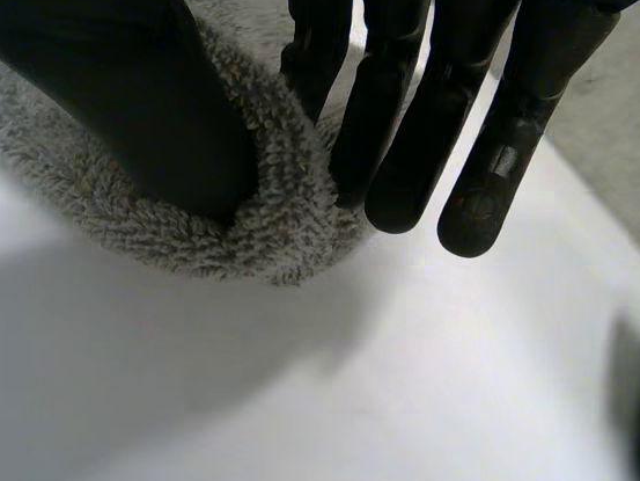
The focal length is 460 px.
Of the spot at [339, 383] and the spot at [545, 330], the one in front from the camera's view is the spot at [339, 383].
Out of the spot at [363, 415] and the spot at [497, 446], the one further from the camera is the spot at [497, 446].
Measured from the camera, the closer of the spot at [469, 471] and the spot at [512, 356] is the spot at [469, 471].
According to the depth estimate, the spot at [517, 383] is twenty-one centimetres from the camera.
